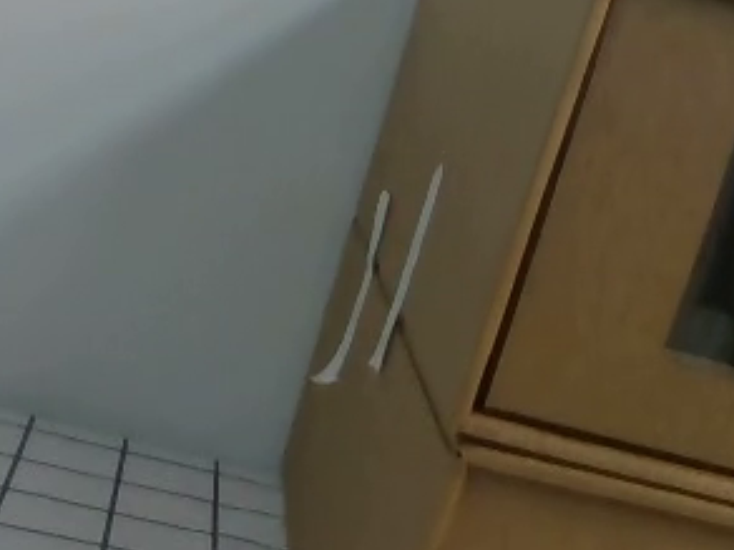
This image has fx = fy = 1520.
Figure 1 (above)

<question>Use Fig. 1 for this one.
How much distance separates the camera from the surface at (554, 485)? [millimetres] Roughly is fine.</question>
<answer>411 millimeters or so.</answer>
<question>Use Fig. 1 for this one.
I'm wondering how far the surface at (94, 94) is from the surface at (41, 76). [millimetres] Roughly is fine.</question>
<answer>Approximately 22 millimeters.</answer>
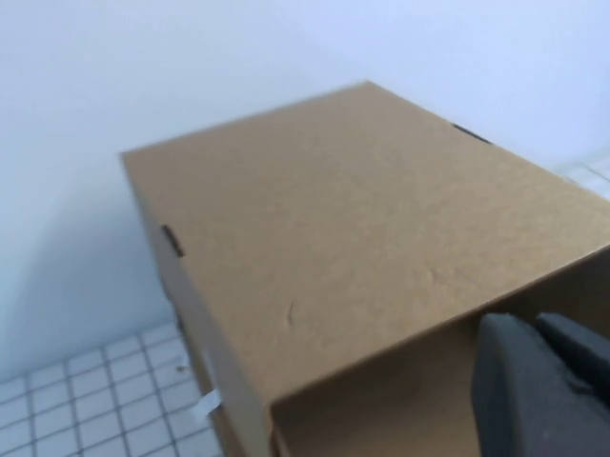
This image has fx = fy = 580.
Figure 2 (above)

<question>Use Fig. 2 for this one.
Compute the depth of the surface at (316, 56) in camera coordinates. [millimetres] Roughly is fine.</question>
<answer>Depth: 491 millimeters.</answer>
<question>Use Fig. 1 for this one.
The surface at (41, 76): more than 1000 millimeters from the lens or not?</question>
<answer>no</answer>
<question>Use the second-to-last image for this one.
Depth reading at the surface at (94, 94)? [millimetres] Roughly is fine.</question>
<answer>643 millimeters or so.</answer>
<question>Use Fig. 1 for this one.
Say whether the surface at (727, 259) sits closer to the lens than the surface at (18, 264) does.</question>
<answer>yes</answer>
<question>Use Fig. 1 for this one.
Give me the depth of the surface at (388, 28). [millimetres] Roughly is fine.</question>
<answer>Looks like 647 millimeters.</answer>
